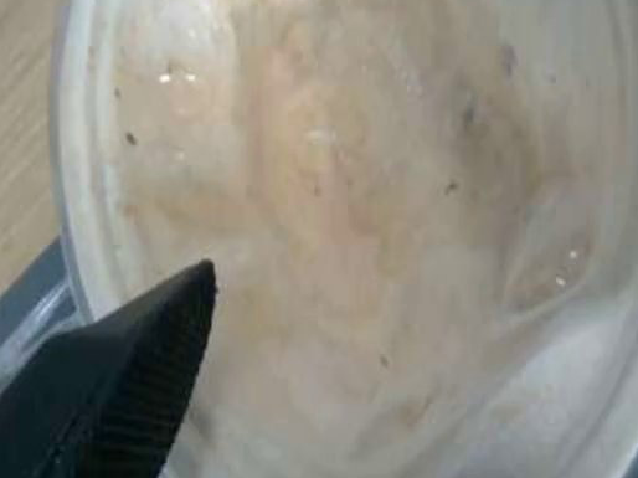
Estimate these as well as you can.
Q: Give the depth of the spot at pixel x=86, y=251 relative to the camera. Give it in meters. Leave out the unit.
A: 0.159
Q: For the spot at pixel x=195, y=303 and the spot at pixel x=250, y=378, which is farther from the camera?
A: spot at pixel x=250, y=378
Q: Is the spot at pixel x=31, y=35 nearer the camera than the spot at pixel x=221, y=433 is?
A: No
Q: Say whether the spot at pixel x=21, y=121 sits closer to the lens than the spot at pixel x=251, y=68 does.
A: No
Q: The spot at pixel x=250, y=378 to the spot at pixel x=21, y=121, how far (meters)? Leave out the unit.
A: 0.230
